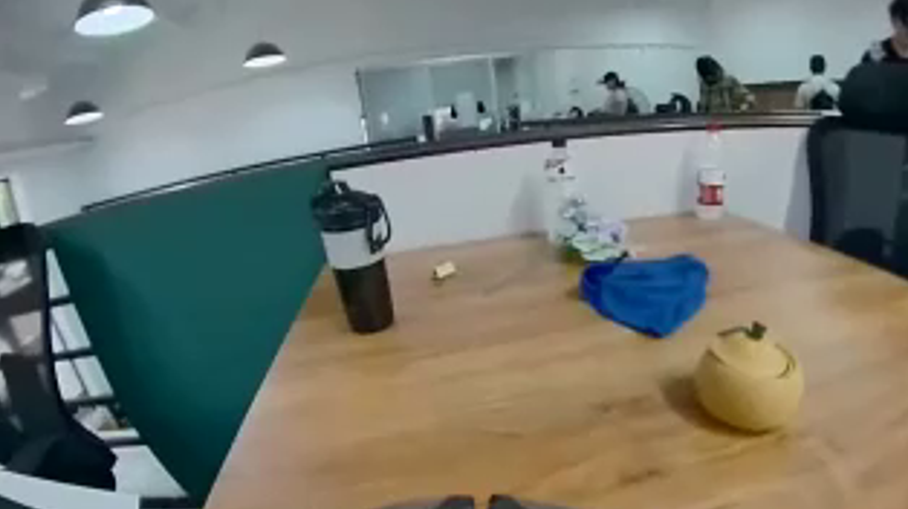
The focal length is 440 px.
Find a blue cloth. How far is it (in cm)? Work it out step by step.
Position in the image: (649, 293)
Endpoints: (582, 300), (707, 294)
Apparent size = √((707 − 582)² + (300 − 294)²) = 125 px
Real size ≈ 17.8 cm
Depth = focal length × real size / apparent size = 440 × 17.8 / 125 = 62.7 cm
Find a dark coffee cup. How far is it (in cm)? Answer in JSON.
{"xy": [351, 258], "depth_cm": 56.0}
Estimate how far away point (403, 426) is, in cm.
41.6
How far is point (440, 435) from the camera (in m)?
0.400
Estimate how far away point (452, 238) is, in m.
0.970
